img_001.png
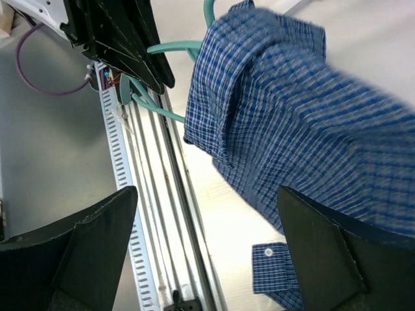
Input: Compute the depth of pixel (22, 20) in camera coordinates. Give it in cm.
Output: It's 72.3 cm away.
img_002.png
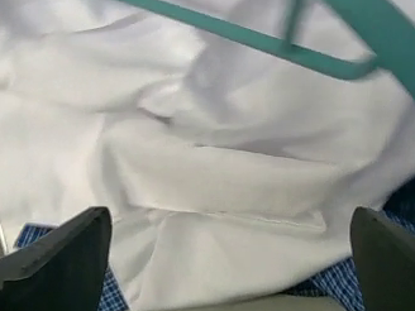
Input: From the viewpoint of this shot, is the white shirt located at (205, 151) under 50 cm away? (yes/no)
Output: yes
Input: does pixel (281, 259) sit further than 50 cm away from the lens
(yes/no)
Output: no
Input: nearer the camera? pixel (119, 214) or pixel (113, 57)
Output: Pixel (113, 57) is closest.
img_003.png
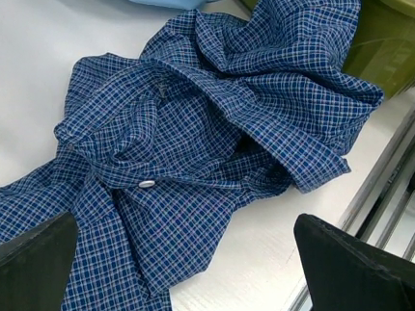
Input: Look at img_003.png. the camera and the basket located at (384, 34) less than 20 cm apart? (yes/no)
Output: no
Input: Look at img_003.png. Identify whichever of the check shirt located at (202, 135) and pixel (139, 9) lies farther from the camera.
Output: Pixel (139, 9), by depth.
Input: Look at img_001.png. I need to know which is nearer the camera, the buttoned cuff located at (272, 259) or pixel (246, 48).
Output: I'd say pixel (246, 48).
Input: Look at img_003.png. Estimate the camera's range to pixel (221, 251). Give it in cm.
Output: Maybe 37.3 cm.
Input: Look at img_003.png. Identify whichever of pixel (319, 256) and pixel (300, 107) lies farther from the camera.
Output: I'd go with pixel (300, 107).
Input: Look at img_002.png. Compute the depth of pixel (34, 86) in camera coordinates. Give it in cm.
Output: Roughly 36.1 cm from the viewpoint.
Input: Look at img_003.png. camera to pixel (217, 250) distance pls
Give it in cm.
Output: About 37.4 cm.
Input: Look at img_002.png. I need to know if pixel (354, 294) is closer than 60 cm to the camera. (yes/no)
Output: yes
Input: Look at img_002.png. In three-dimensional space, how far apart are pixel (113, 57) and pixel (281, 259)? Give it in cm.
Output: About 17.9 cm.
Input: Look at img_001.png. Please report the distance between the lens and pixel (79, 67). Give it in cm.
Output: Looks like 61.8 cm.
